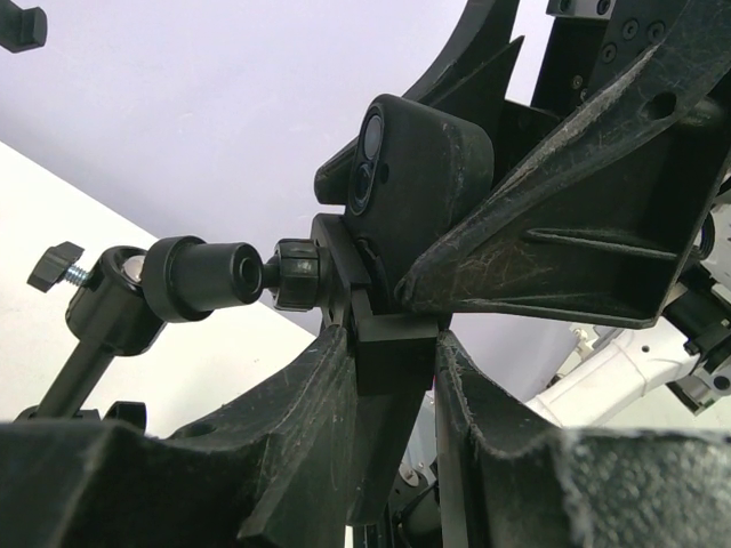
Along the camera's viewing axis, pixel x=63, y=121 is 0.60 meters out.
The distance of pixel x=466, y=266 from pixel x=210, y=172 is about 0.57 meters.
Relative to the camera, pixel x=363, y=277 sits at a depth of 0.15 meters.
